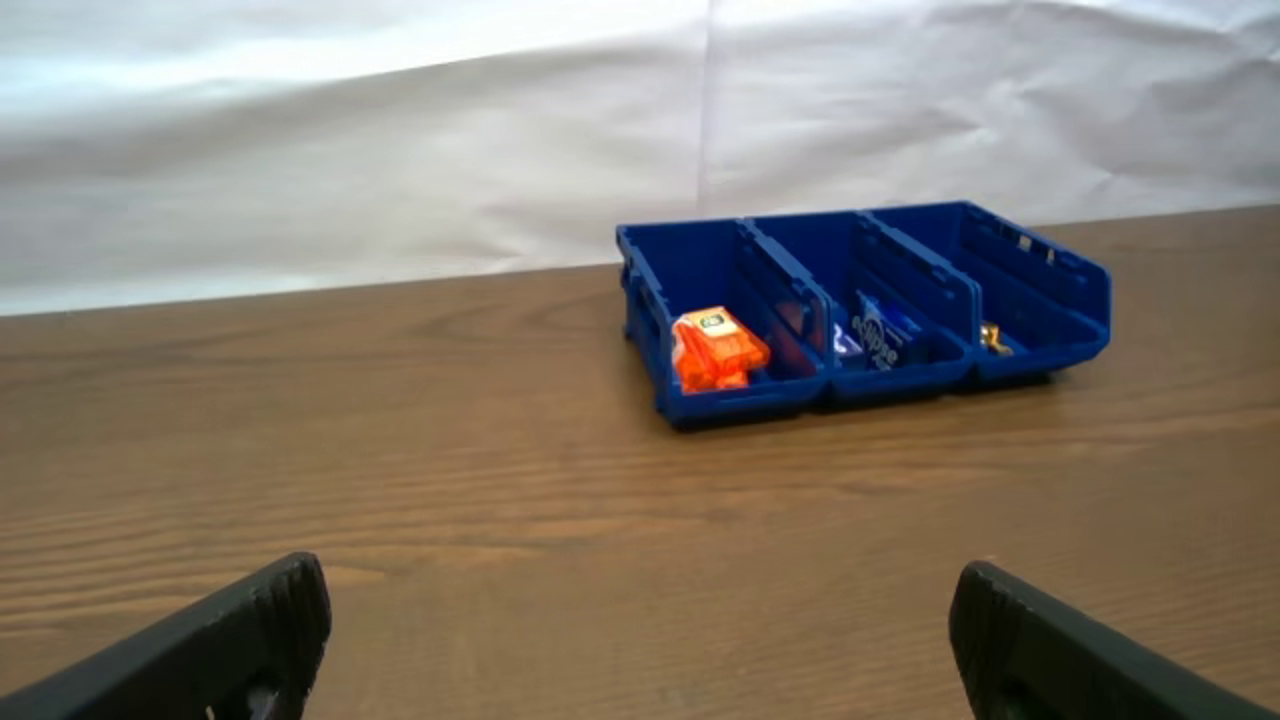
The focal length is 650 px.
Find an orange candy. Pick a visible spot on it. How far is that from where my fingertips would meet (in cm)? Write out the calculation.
Where the fingertips would meet: at (627, 601), depth: about 9.6 cm
Orange candy: at (717, 351), depth: about 40.9 cm
Forward = object depth - fingertip depth = 40.9 - 9.6 = 31.3 cm
Right of the fingertips: about 5.7 cm
Down from the fingertips: about -4.3 cm
Total distance = sqrt(forward^2 + right^2 + down^2) = sqrt(31.3^2 + 5.7^2 + (-4.3)^2) = 32.1 cm
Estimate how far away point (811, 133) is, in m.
0.589
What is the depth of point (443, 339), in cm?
50.4
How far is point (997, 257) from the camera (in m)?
0.484
